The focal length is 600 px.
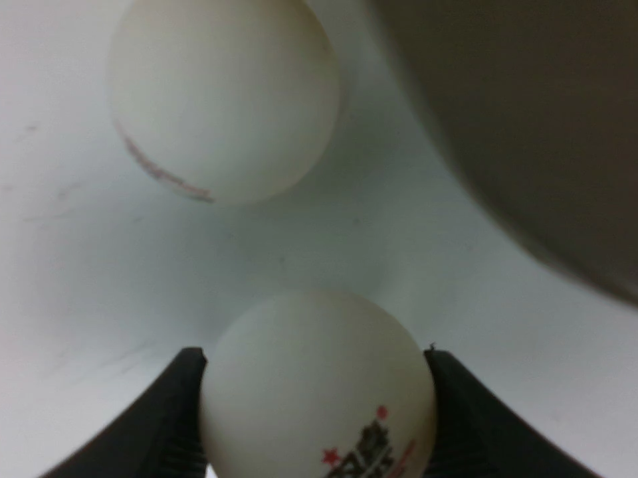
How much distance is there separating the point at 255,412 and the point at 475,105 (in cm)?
7.5

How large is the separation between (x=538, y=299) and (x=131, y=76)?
9.4 cm

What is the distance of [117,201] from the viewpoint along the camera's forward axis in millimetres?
126

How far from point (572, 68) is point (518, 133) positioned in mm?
16

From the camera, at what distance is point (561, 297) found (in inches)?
5.17

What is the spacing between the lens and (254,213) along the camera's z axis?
0.127m

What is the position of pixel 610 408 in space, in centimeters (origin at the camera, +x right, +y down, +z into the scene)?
(6.4, 3.8, 13.5)

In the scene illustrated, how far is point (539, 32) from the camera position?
12.0 cm

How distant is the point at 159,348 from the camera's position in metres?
0.131

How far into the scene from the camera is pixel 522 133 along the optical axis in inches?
4.87

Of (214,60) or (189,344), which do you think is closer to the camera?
(214,60)

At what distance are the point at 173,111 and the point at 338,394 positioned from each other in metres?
0.050

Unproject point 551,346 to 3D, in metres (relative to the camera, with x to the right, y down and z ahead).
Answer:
(0.051, 0.023, 0.133)

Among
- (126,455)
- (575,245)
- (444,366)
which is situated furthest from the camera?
(575,245)

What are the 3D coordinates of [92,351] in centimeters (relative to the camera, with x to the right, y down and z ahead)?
(-5.0, 2.5, 13.1)

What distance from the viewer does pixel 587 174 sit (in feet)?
0.409

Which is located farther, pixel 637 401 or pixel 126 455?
pixel 637 401

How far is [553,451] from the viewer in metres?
0.080

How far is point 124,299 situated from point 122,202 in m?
0.021

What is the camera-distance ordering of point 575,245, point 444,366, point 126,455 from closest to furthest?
1. point 126,455
2. point 444,366
3. point 575,245

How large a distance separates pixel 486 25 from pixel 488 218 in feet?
0.127

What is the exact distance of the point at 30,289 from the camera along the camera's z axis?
12.9 cm

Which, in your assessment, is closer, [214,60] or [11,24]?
[214,60]
